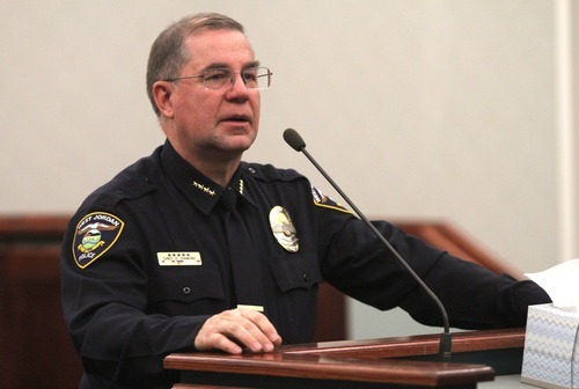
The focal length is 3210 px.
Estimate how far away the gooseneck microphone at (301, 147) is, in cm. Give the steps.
Opposite edges: (286, 128), (450, 356)
Physical size parallel to the image plane ≈ 39.5 cm
Size in the image = √((450 - 286)² + (356 - 128)²) = 281 px
Distance from the camera = focal length · physical size / size in the image = 3210 · 39.5 / 281 = 451.2 cm
